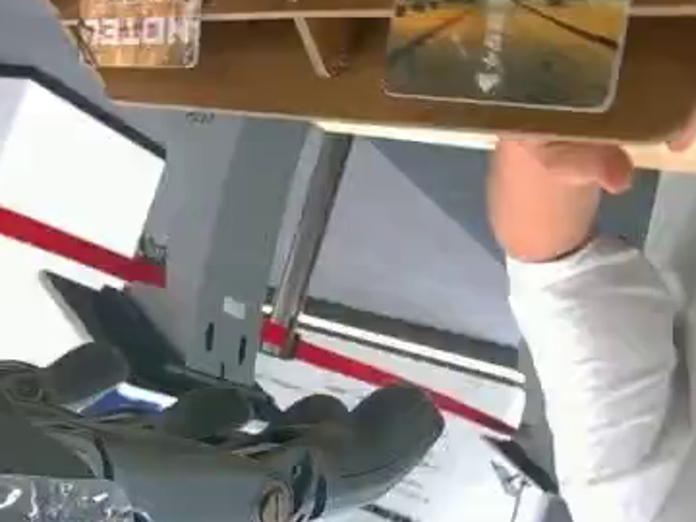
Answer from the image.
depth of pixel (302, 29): 21.9 cm.
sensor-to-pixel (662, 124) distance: 19.4 cm.
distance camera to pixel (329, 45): 22.7 cm.
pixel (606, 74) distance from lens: 17.7 cm.
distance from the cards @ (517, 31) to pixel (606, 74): 2.1 cm.
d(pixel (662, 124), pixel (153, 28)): 13.6 cm.
